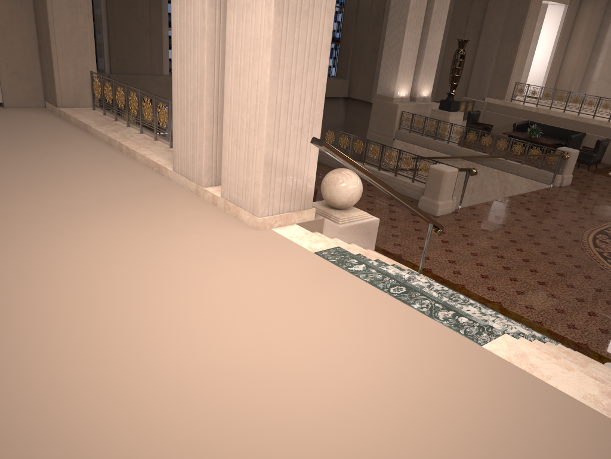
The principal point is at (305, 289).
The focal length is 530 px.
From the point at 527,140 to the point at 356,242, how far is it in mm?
12353

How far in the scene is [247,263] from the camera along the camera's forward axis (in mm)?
4502

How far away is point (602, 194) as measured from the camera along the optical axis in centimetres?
1205

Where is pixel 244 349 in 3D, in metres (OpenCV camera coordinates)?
(-0.39, 0.38, 3.36)

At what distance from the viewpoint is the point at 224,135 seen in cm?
528

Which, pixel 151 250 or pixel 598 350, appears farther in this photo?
pixel 598 350

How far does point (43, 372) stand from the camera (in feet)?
9.67

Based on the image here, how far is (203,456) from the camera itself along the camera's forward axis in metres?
2.52

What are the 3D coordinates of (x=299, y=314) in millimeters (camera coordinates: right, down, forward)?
(-41, 179, 3820)

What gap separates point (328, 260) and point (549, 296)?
145 inches

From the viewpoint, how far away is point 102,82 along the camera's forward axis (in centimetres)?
847

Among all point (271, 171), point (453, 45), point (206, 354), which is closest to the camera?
point (206, 354)

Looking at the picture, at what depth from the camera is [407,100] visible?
15534 millimetres

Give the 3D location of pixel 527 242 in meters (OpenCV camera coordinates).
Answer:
(3.64, -0.78, 8.62)

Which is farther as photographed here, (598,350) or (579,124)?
(579,124)

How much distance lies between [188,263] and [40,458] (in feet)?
7.28

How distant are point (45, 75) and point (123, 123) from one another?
1984mm

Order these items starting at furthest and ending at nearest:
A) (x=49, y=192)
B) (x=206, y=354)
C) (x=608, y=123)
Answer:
(x=608, y=123) → (x=49, y=192) → (x=206, y=354)

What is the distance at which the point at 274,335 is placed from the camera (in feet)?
11.6

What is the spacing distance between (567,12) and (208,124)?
19.3 m

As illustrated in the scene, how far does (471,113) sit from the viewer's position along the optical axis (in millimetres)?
16224

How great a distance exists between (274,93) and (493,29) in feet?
51.5

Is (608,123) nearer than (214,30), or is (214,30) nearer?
(214,30)
